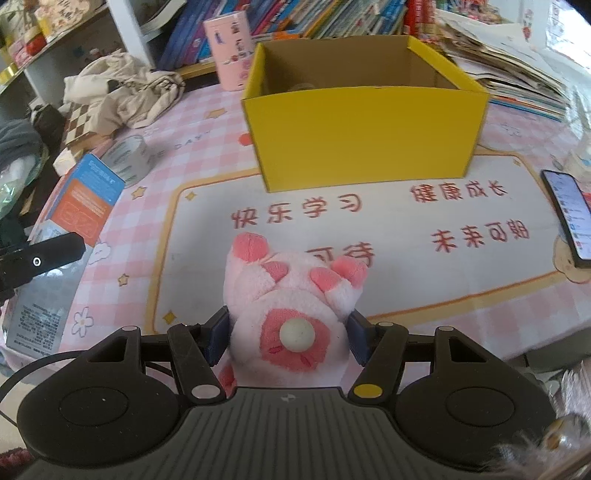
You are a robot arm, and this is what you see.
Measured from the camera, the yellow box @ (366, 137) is 23.8 cm away.
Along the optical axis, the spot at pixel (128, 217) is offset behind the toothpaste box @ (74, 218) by 18.4 cm.
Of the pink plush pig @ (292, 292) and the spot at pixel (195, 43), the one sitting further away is the spot at pixel (195, 43).
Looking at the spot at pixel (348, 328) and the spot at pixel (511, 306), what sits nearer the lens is the spot at pixel (348, 328).
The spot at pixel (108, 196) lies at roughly 16.3 cm from the camera.
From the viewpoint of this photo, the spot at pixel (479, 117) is 20.5 cm away.
